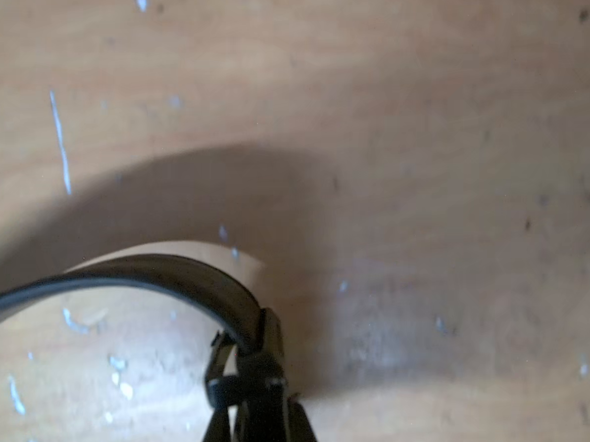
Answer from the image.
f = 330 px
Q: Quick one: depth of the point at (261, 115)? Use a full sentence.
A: The distance between the camera and the point at (261, 115) comes out to 10.8 cm.
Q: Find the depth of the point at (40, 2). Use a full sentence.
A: The estimated depth of the point at (40, 2) from the camera is 9.8 cm.
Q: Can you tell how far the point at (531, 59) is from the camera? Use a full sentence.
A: The scene depth at the point at (531, 59) is 11.5 cm.
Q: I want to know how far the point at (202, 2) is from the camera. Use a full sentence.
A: Along the camera's viewing axis, the point at (202, 2) is 10.3 cm out.
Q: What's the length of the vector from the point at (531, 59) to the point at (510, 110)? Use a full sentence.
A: The actual distance between the point at (531, 59) and the point at (510, 110) is close to 1.4 cm.
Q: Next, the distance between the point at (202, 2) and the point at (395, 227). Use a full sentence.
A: As the crow flies, the point at (202, 2) to the point at (395, 227) is 9.0 cm.
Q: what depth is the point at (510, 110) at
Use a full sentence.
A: From the look of it, the point at (510, 110) is 11.6 cm from the camera.
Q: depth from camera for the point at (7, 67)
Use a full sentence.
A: From the viewpoint of this photo, the point at (7, 67) is 9.8 cm away.
